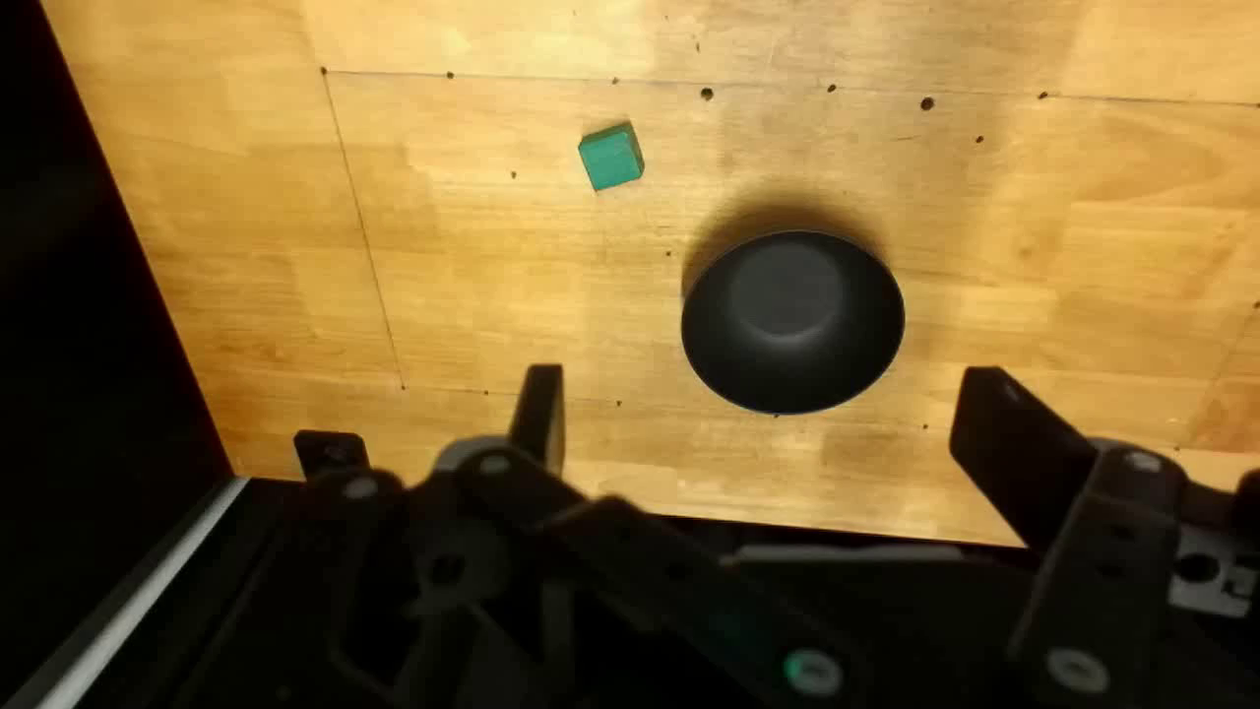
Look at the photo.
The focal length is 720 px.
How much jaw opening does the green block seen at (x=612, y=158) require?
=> Maybe 3.7 cm.
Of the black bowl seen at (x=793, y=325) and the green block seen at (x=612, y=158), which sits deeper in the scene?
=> That's the black bowl.
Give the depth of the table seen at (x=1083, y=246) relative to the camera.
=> 46.7 cm, roughly.
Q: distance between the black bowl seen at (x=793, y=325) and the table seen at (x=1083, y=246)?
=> The distance is about 18.9 cm.
